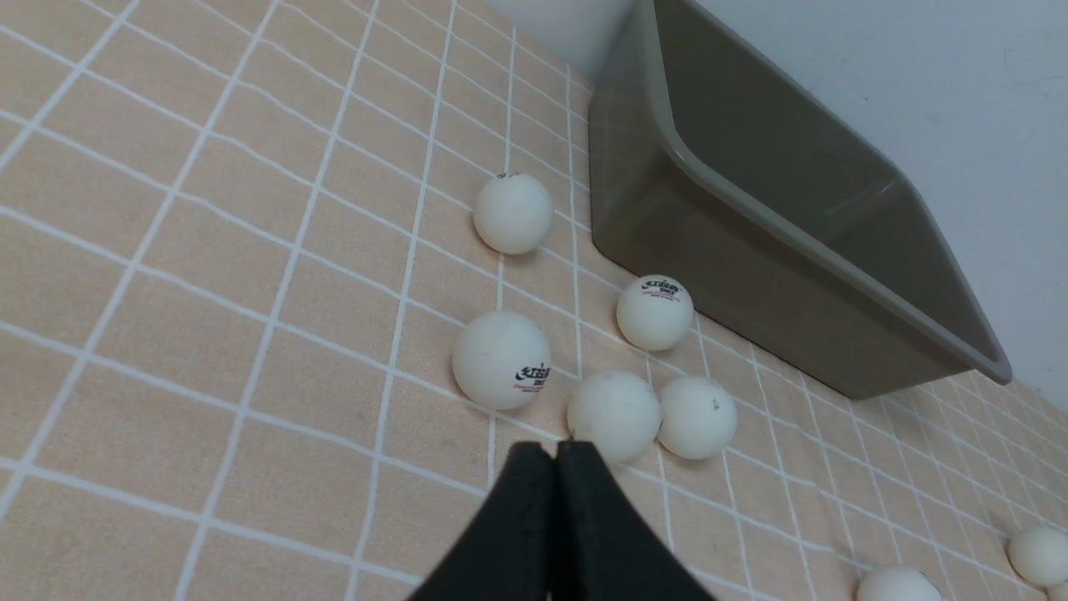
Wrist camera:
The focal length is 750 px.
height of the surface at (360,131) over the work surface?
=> About 0.0 centimetres.
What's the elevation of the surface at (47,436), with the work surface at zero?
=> About 0.0 centimetres.
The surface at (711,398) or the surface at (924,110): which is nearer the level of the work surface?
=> The surface at (711,398).
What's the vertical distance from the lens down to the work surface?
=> About 22.0 centimetres.
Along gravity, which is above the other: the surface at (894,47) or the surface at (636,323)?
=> The surface at (894,47).
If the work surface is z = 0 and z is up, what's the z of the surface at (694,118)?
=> About 3.2 centimetres.
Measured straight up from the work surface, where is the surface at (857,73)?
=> About 12.1 centimetres.
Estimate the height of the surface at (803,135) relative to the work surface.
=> About 6.9 centimetres.
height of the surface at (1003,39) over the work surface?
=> About 20.1 centimetres.
